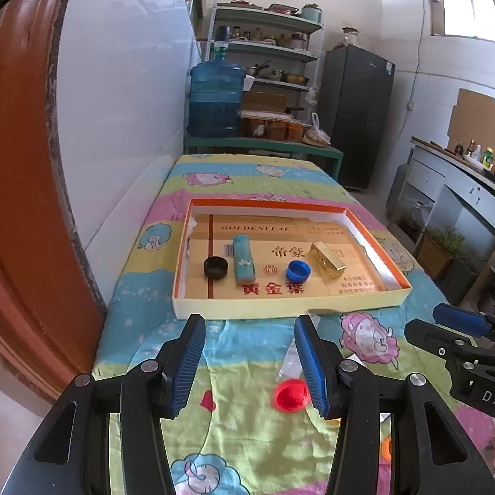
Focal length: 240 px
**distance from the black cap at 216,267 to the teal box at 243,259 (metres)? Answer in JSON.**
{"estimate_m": 0.038}

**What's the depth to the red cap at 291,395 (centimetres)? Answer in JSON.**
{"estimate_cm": 17.5}

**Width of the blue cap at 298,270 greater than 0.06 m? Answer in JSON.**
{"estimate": false}

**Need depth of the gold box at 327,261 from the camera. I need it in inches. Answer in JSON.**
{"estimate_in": 12.6}

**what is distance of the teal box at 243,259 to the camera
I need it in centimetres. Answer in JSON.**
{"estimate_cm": 30.3}

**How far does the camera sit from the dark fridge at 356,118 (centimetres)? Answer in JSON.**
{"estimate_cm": 176.0}

